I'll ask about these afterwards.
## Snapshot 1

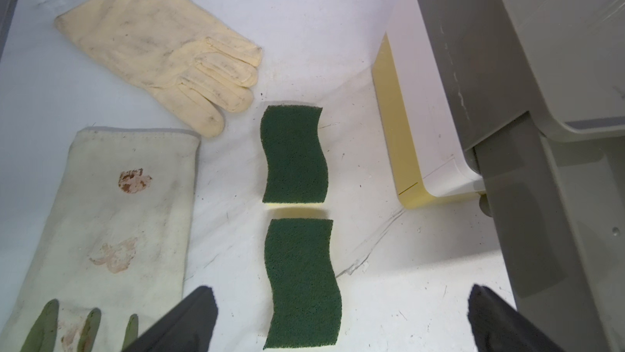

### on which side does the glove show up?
left

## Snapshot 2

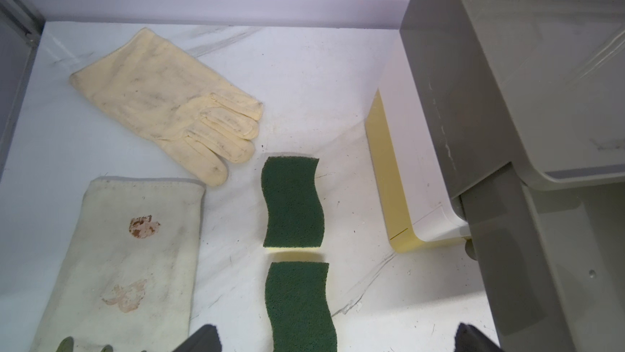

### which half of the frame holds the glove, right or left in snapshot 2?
left

